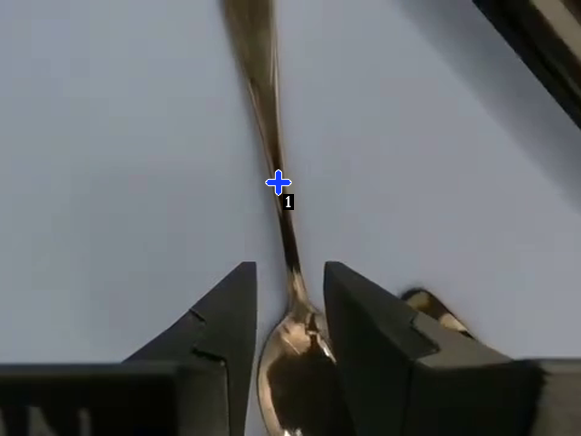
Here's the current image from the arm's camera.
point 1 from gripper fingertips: 0.047 m
